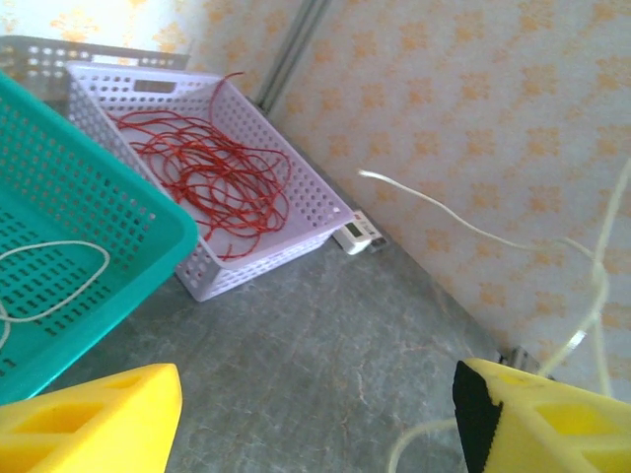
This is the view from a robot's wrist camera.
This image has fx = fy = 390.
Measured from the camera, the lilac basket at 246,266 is 39.5 centimetres away.
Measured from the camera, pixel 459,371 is 8.9 centimetres away.
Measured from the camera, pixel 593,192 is 59.7 centimetres away.
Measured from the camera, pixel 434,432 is 47.8 centimetres away.
